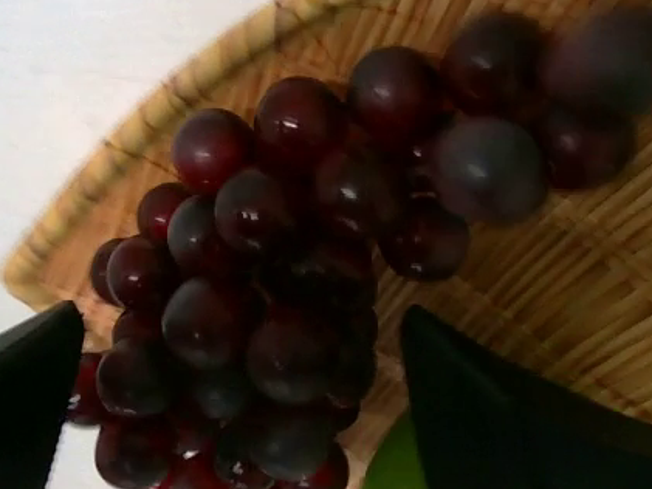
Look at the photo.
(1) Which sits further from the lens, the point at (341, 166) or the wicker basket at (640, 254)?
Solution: The wicker basket at (640, 254) is more distant.
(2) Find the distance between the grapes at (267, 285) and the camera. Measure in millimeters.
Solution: 136 mm or so.
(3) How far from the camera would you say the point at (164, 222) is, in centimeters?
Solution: 14.5 cm.
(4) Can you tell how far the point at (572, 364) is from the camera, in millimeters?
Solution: That's 162 mm.
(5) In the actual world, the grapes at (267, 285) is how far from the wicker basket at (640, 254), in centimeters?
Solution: Just about 8.5 cm.
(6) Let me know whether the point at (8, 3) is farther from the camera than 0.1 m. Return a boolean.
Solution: true
